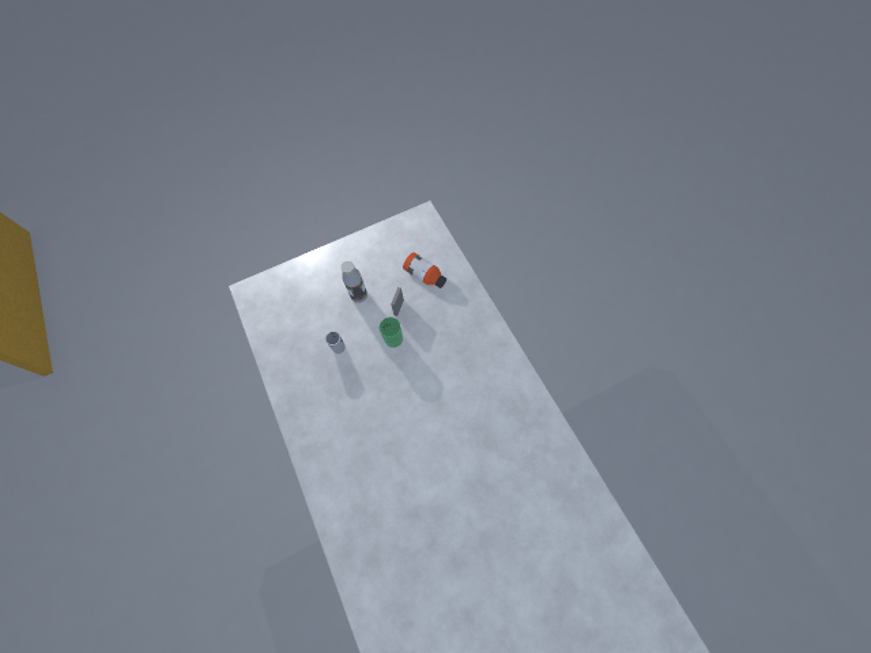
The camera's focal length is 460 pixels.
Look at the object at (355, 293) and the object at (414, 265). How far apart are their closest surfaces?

0.105 m.

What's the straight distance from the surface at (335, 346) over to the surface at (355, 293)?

0.141 m.

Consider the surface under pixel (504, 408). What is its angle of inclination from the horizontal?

0°.

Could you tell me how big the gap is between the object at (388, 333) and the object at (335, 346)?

0.091 m.

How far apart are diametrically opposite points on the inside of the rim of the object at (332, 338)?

0.031 m.

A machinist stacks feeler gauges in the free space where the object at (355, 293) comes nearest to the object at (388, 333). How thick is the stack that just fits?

0.105 m.

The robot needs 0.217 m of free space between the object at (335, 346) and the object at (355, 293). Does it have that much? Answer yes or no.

No.

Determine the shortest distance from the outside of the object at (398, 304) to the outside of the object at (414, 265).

0.059 m.

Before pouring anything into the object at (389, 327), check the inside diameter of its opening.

0.047 m.

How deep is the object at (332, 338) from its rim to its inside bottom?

0.059 m.

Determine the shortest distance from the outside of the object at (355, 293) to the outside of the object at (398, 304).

0.083 m.

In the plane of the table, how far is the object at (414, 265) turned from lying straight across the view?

37°.

